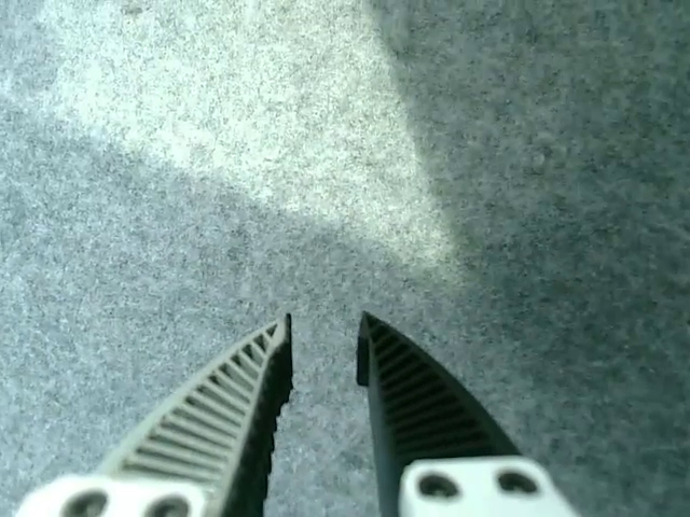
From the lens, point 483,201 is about 20.9 cm away.
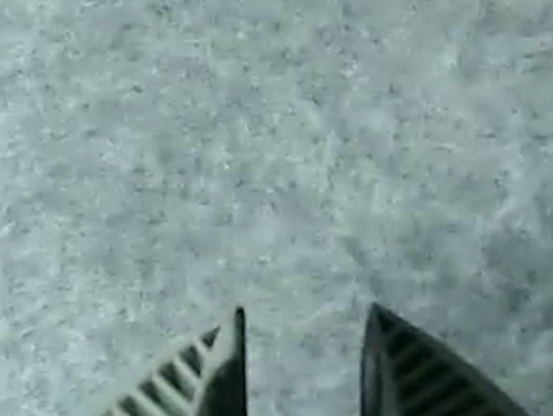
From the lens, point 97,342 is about 18.7 cm away.
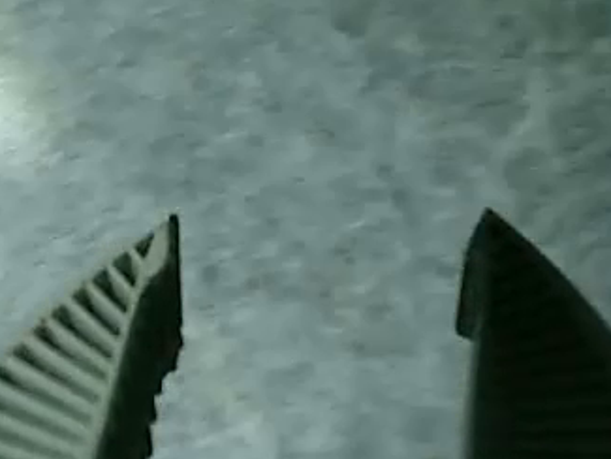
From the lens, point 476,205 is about 20.4 cm away.
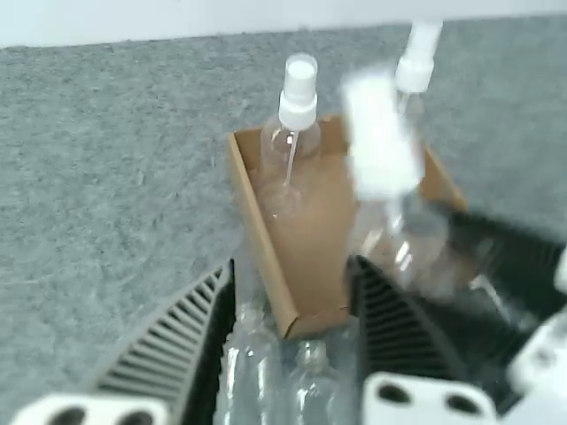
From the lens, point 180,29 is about 53.4 cm away.
